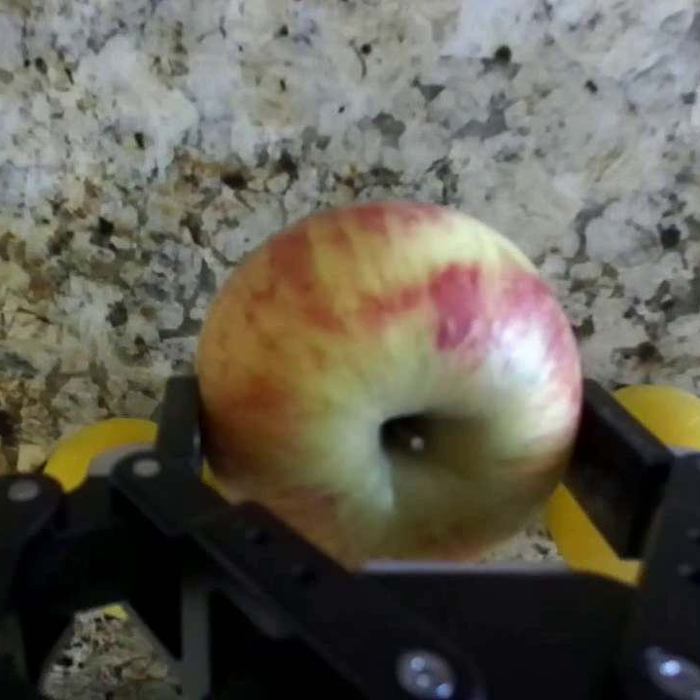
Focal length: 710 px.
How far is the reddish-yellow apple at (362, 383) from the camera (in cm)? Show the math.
Physical span ~ 7.5 cm
Opposite edges: (202, 392), (580, 372)
Apparent span = sqrt((580 - 202)**2 + (392 - 372)**2) = 379 px
Distance from the camera = focal length * physical span / apparent span = 710 * 7.5 / 379 = 14.1 cm
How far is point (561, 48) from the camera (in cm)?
20.4
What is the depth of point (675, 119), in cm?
20.7
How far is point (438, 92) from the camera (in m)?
0.21
